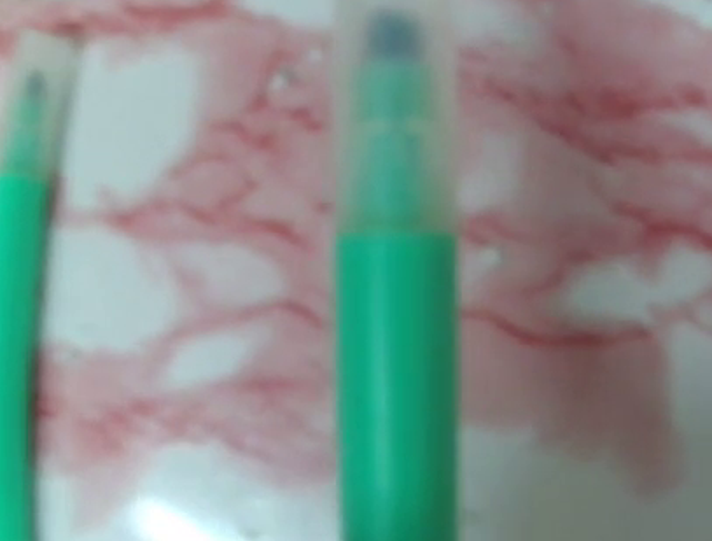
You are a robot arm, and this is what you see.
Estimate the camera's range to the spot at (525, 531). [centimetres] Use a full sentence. The distance from the camera to the spot at (525, 531) is 13 cm.
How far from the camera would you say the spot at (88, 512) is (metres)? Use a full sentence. The camera is separated from the spot at (88, 512) by 0.15 m.
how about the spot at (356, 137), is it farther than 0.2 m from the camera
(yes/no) No
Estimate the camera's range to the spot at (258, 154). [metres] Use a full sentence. In camera coordinates, the spot at (258, 154) has a depth of 0.15 m.
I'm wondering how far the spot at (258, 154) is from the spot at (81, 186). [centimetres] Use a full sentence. The distance separating the spot at (81, 186) and the spot at (258, 154) is roughly 5 cm.
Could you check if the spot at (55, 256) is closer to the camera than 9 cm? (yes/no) No
